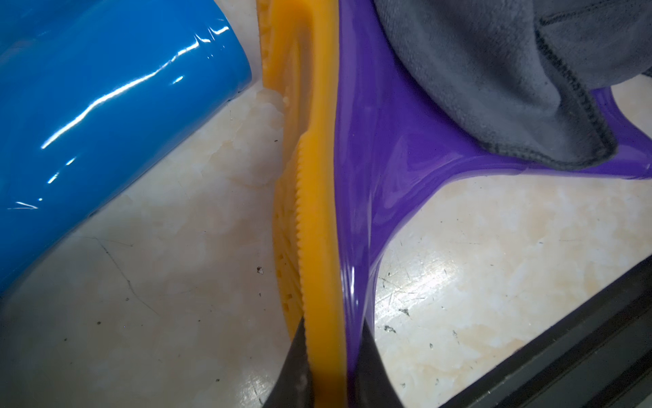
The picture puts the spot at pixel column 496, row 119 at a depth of 163 mm.
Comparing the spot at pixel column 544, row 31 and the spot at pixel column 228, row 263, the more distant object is the spot at pixel column 544, row 31.
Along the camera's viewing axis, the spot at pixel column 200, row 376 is 129 mm out.
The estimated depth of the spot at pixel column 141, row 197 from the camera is 139 mm.
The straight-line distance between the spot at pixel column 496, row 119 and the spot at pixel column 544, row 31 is 72 mm.
